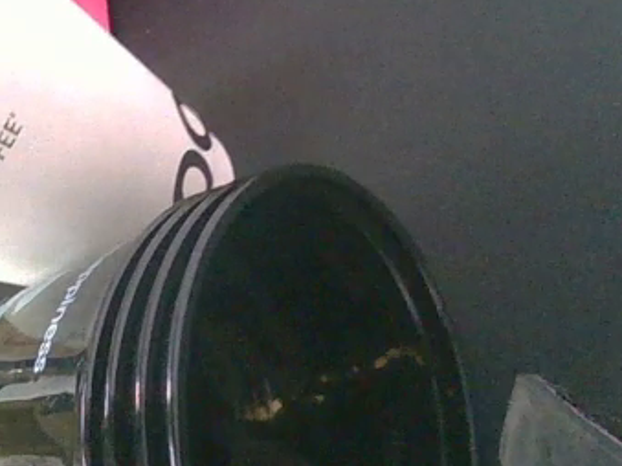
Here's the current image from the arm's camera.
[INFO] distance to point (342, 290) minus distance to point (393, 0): -5.1 cm
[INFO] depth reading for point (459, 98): 18.9 cm
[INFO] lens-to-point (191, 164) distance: 19.2 cm
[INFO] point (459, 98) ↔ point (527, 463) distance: 11.2 cm
